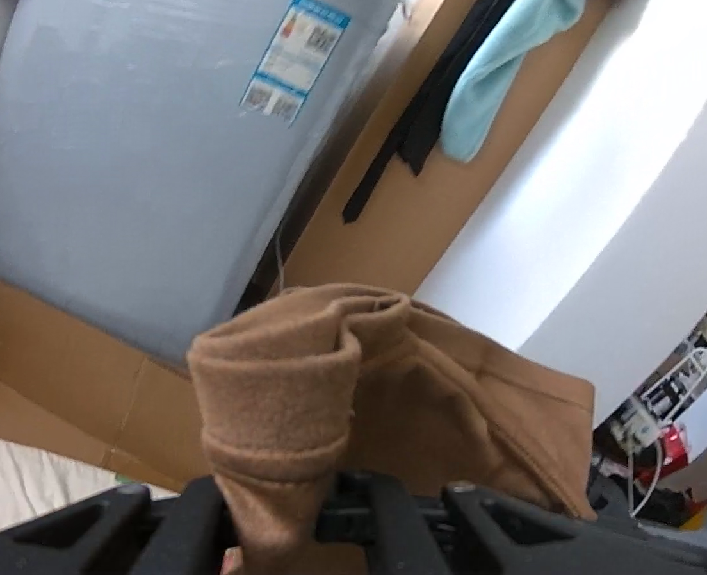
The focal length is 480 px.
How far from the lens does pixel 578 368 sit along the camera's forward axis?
0.572 meters

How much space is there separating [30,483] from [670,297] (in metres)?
0.927

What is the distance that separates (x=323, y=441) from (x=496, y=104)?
0.701 metres

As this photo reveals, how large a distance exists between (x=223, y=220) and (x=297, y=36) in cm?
24.7

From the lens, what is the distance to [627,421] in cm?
80.3

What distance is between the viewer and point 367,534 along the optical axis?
0.288 ft

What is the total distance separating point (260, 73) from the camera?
1.580 ft

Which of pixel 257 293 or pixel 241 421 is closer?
pixel 241 421

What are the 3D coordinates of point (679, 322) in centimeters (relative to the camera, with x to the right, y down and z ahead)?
(45.2, 3.3, 53.0)

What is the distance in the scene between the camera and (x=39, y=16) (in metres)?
0.423

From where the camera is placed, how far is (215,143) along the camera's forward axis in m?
0.519

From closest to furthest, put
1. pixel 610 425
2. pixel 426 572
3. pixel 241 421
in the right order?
pixel 426 572
pixel 241 421
pixel 610 425

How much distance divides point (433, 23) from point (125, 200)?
526 millimetres

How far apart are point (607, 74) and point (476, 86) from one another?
0.683 feet

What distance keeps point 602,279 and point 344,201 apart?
0.450 metres

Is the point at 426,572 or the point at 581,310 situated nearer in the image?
the point at 426,572

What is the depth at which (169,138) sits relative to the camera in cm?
51.2

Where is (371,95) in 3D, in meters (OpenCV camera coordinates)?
(0.037, -0.323, 0.745)

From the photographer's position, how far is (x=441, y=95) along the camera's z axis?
2.235 feet

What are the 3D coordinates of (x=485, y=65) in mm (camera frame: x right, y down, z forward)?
(198, -324, 611)

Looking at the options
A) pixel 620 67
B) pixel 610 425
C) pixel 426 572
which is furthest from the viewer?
pixel 610 425

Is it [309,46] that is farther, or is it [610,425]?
[610,425]

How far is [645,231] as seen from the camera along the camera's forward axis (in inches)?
18.52
